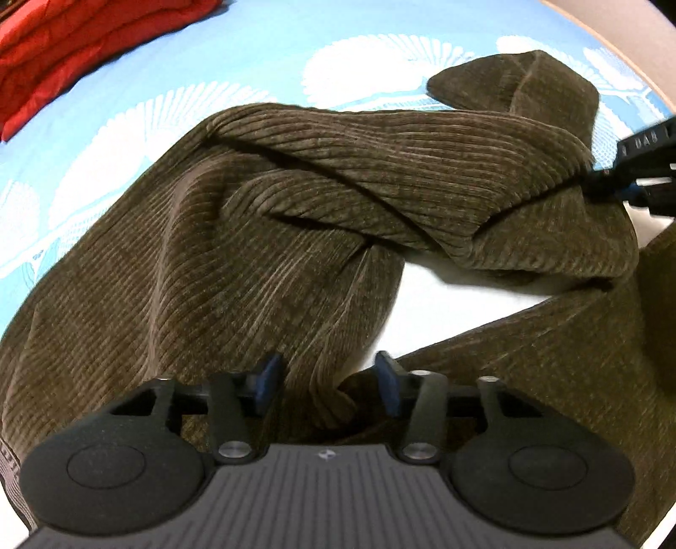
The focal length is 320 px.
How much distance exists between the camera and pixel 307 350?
15.9cm

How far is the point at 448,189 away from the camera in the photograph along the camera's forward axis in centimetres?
15.6

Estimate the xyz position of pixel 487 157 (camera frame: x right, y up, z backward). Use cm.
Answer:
(8.6, 7.2, -15.2)

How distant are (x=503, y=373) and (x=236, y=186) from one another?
0.683ft

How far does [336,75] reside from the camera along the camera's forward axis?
0.30 meters

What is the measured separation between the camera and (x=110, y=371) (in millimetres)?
172

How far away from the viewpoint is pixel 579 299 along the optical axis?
6.50 inches

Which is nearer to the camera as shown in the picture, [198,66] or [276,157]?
[276,157]

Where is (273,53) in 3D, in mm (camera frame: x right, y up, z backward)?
(-80, 312, -336)

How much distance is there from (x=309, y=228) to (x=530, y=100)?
0.24 m

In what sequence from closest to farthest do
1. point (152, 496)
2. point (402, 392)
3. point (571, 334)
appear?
point (152, 496)
point (402, 392)
point (571, 334)

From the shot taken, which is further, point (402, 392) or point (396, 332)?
point (396, 332)

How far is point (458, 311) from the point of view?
0.606ft

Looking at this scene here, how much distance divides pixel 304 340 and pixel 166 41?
634 mm

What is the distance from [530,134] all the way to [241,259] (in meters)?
0.19

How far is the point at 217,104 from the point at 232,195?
0.18m

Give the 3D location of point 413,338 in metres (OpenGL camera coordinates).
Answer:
(0.047, -0.030, -0.179)

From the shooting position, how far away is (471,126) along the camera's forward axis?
0.16m

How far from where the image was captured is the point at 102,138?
29.5cm

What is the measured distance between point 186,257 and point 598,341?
0.26 meters

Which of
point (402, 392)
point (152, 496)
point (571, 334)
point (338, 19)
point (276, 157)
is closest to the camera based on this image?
point (152, 496)

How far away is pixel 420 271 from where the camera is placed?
195 millimetres

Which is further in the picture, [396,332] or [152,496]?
[396,332]
